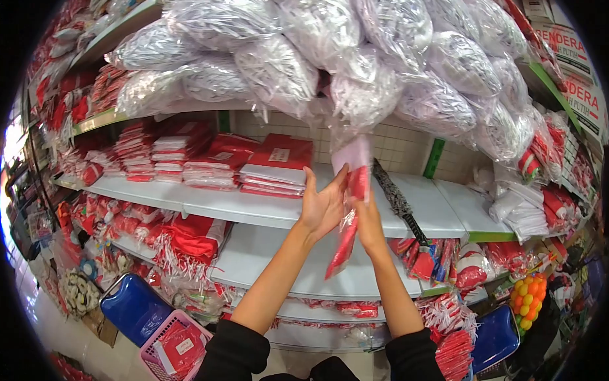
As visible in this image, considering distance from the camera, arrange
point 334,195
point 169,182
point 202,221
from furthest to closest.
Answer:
point 202,221
point 169,182
point 334,195

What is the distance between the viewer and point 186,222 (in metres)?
0.690

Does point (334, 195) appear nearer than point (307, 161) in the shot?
Yes

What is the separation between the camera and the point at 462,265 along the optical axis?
2.075ft

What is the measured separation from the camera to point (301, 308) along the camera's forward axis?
935 millimetres

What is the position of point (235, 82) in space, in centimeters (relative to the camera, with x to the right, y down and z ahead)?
(-10.1, -15.7, 25.1)

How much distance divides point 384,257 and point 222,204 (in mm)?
418

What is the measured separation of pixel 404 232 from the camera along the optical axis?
1.614 ft

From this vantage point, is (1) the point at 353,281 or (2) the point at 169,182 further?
(1) the point at 353,281

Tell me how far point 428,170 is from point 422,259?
0.378 metres

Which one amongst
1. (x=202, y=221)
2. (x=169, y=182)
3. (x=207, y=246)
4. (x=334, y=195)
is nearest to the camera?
(x=334, y=195)

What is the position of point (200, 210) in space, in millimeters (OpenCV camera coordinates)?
(-288, 55, 500)

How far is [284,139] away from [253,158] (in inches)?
6.89

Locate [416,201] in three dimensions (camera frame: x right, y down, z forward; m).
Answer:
(0.390, 0.039, 0.626)

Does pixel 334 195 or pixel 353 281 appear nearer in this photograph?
pixel 334 195

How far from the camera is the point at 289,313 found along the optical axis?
37.86 inches

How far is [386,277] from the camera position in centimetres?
30.9

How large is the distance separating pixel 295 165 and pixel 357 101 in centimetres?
37.4

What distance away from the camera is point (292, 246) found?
0.333 meters

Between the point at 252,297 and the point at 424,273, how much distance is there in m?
0.721

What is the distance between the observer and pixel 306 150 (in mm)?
668

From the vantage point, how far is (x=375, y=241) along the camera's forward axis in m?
0.318

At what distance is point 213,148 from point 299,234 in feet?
1.791
